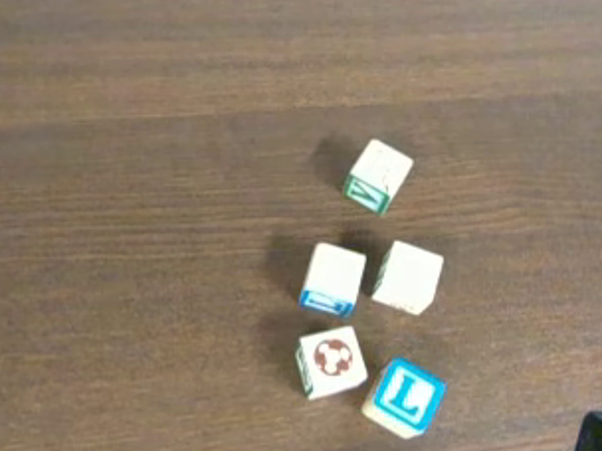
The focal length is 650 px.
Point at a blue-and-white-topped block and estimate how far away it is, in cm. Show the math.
Position in the image: (404, 400)
Edge pixels: (376, 382), (432, 415)
Apparent span = sqrt((432 - 376)^2 + (415 - 382)^2) = 65 px
True span: about 3.4 cm
Distance = focal length * true span / apparent span = 650 * 3.4 / 65 = 34.0 cm
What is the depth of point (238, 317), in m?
0.39
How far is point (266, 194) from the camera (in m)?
0.42
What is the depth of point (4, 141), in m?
0.43
